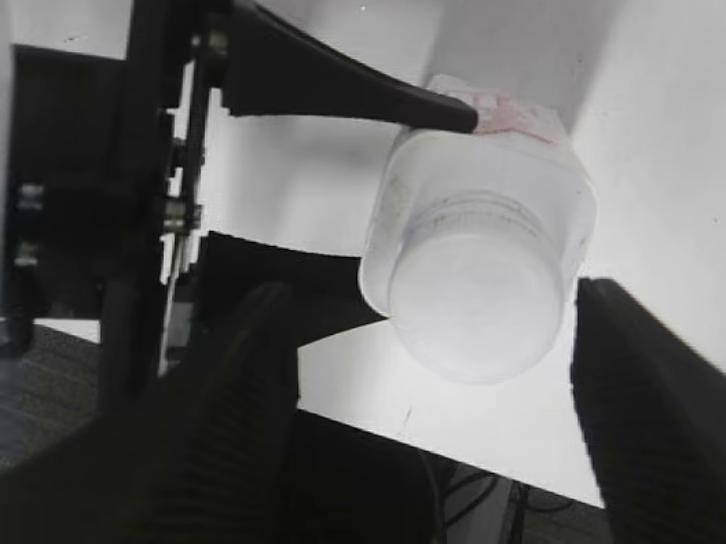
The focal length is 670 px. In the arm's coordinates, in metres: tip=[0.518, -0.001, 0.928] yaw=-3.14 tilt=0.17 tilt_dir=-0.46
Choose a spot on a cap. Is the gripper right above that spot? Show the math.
Cap: at (476, 311)
Where the gripper would land: (452, 267)
Offset right in the picture ≈ 0.006 m
Offset up in the picture ≈ -0.010 m
Picture right, in the arm's axes = (cos(yaw), sin(yaw)) = (cos(-3.14), sin(-3.14)) = (-1.000, -0.002)
Picture up, in the arm's axes = (-sin(yaw), cos(yaw)) = (0.002, -1.000)
Move = offset right × picture right + offset up × picture up = 0.006 × (-1.000, -0.002) + (-0.010) × (0.002, -1.000) = (-0.006, 0.010) m
Goal = tip + move = (0.518, -0.001) + (-0.006, 0.010) = (0.512, 0.009) m
Length of the move = √((-0.006)² + 0.010²) = 0.012 m
Lined up (within 0.02 m)? 0.012 < 0.02, so yes
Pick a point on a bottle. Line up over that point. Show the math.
Bottle: at (481, 194)
Where the gripper would land: (452, 267)
Offset right in the picture ≈ 0.005 m
Offset up in the picture ≈ 0.010 m
Picture right, in the arm's axes = (cos(yaw), sin(yaw)) = (cos(-3.14), sin(-3.14)) = (-1.000, -0.002)
Picture up, in the arm's axes = (-sin(yaw), cos(yaw)) = (0.002, -1.000)
Move = offset right × picture right + offset up × picture up = 0.005 × (-1.000, -0.002) + 0.010 × (0.002, -1.000) = (-0.005, -0.010) m
Goal = tip + move = (0.518, -0.001) + (-0.005, -0.010) = (0.513, -0.011) m
Length of the move = √((-0.005)² + (-0.010)²) = 0.011 m
Lined up before the move (within 0.02 m)? 0.011 < 0.02, so yes
